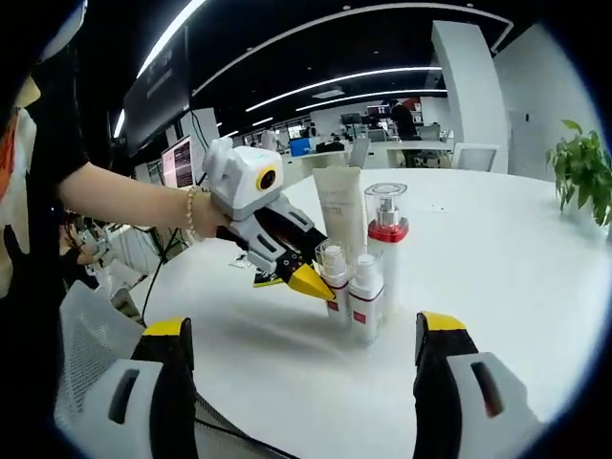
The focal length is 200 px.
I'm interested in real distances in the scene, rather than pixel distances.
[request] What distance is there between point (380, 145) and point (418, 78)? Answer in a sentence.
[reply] The distance of point (380, 145) from point (418, 78) is about 4.17 m.
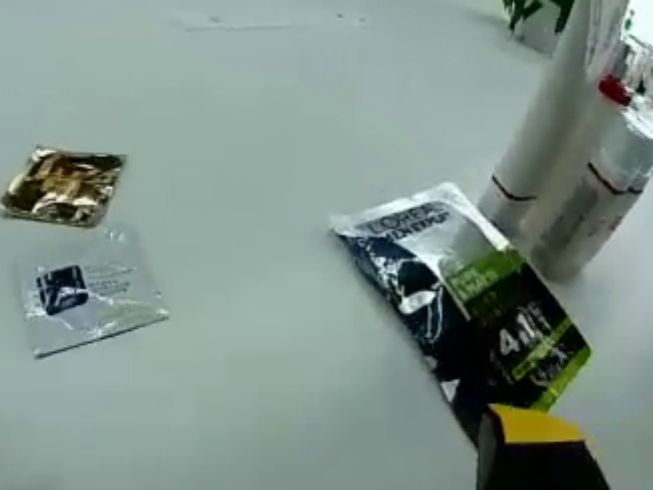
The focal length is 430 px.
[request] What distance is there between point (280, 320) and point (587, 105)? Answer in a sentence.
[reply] The distance of point (280, 320) from point (587, 105) is about 0.23 m.
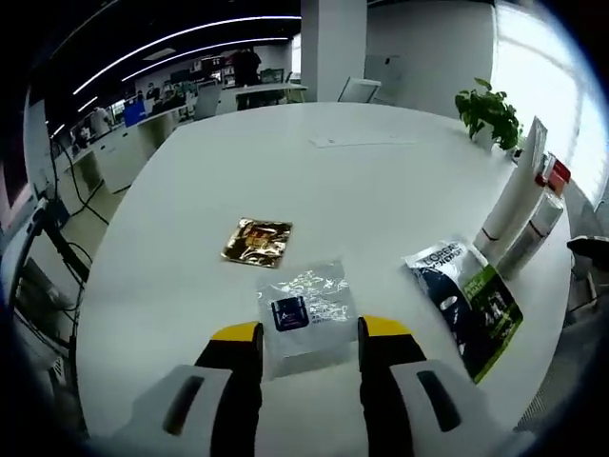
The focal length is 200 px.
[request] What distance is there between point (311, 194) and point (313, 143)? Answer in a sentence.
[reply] The distance of point (311, 194) from point (313, 143) is about 0.21 m.
